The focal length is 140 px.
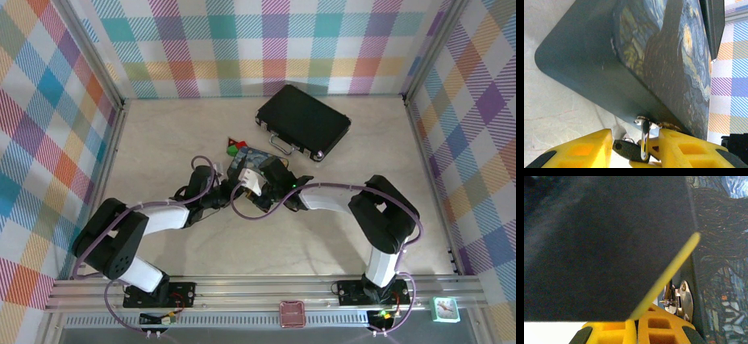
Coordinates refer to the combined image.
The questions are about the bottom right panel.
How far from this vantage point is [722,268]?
7.1 centimetres

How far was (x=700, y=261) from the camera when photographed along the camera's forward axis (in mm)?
72

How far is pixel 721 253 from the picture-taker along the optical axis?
0.074m

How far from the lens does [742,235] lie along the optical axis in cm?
7.9

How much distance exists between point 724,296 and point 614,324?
0.187 feet

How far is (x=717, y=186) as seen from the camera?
0.291 ft

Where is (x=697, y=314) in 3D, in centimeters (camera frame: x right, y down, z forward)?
(3.1, 2.6, 6.6)

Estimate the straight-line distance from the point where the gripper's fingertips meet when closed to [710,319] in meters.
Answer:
0.046

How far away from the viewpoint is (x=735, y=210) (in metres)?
0.084

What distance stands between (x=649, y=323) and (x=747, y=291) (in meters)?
0.053

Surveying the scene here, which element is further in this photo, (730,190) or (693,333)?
(730,190)

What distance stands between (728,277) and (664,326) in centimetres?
4.2

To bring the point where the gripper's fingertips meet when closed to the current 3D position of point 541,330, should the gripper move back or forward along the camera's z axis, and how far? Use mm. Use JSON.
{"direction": "forward", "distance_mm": 44}

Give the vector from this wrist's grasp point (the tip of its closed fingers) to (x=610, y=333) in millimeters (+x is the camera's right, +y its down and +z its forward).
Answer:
(-12, -3, -33)

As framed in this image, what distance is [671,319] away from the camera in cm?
7.0

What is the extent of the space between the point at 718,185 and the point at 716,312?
0.080 meters

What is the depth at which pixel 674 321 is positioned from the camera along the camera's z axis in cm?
6.8

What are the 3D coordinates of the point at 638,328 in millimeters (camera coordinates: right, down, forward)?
(2, 32, 63)

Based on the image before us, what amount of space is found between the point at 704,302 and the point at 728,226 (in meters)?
0.047

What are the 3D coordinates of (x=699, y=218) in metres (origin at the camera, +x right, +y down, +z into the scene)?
(0.038, -0.025, 0.080)

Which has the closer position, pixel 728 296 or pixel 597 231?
pixel 597 231

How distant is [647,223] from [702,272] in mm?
41

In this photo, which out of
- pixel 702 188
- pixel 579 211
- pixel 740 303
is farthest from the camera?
pixel 702 188

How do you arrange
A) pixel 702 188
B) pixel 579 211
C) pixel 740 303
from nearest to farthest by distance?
pixel 579 211 < pixel 740 303 < pixel 702 188

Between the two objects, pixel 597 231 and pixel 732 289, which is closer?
pixel 597 231

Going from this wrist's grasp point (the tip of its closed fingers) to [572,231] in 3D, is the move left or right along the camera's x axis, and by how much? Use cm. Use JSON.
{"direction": "left", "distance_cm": 2.2}

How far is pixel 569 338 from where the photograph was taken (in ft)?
0.439
